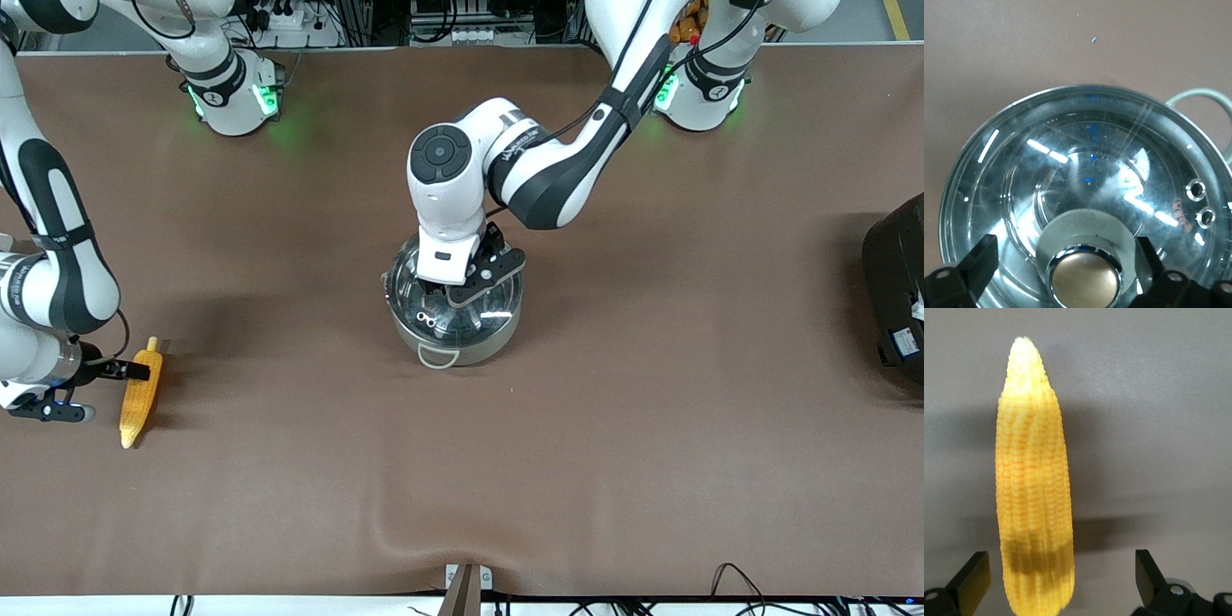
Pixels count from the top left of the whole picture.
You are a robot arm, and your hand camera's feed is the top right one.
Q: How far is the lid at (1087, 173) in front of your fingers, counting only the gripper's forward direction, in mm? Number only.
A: 112
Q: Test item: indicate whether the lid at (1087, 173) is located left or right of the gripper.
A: right
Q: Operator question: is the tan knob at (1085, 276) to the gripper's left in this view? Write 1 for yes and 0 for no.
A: 0
